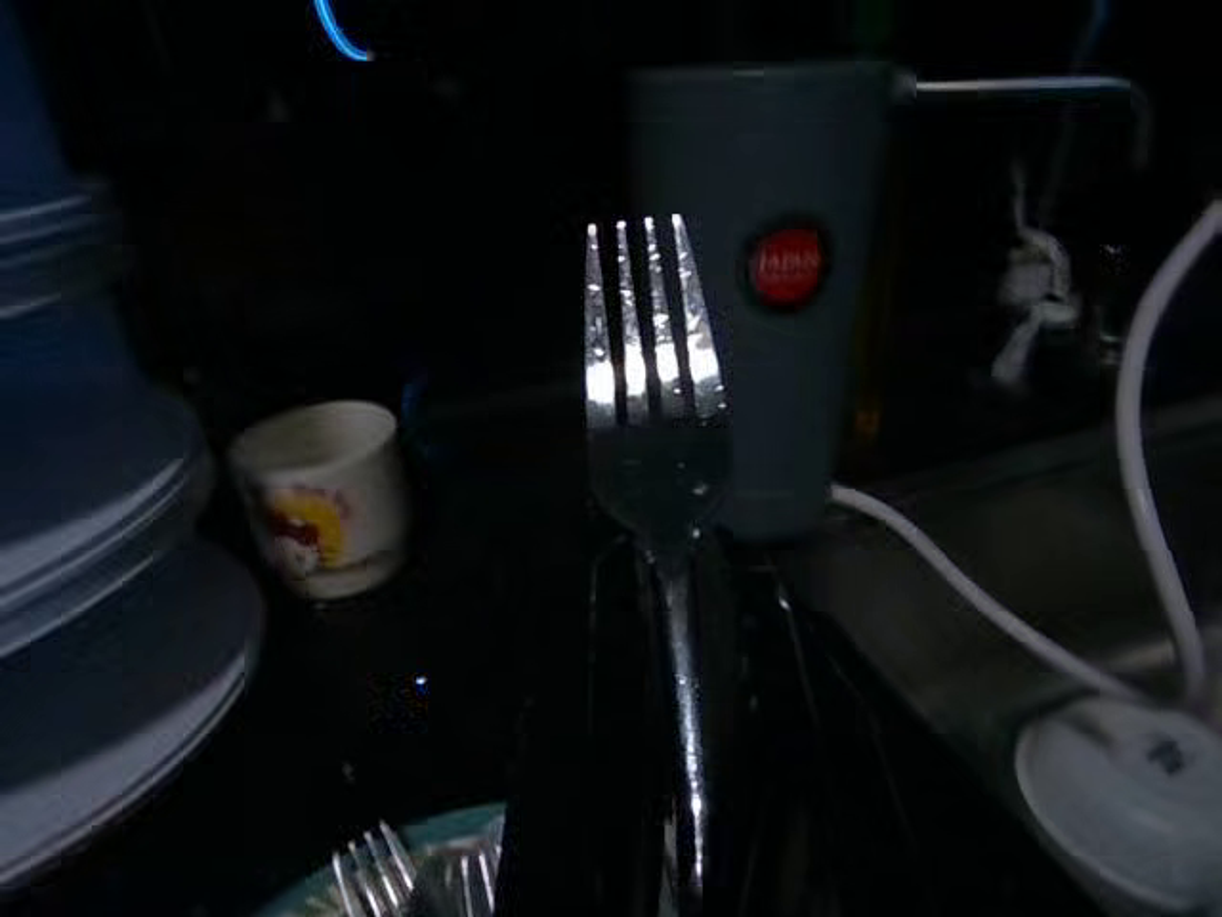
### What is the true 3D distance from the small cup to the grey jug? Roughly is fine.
25 centimetres

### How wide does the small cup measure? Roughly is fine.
8 centimetres

